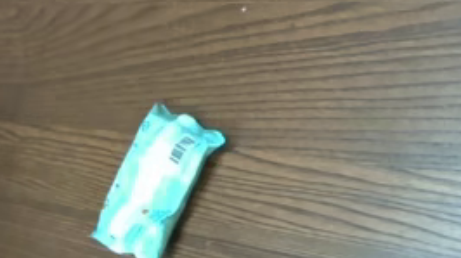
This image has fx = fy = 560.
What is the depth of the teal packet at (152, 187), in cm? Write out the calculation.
Actual span ~ 12.1 cm
Opposite edges: (118, 251), (191, 118)
Span in pixels = sqrt((191 - 118)**2 + (251 - 118)**2) = 152 px
Depth = focal length * actual span / span in pixels = 560 * 12.1 / 152 = 44.6 cm
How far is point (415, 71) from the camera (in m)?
0.396
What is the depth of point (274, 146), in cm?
43.6
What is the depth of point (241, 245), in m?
0.437
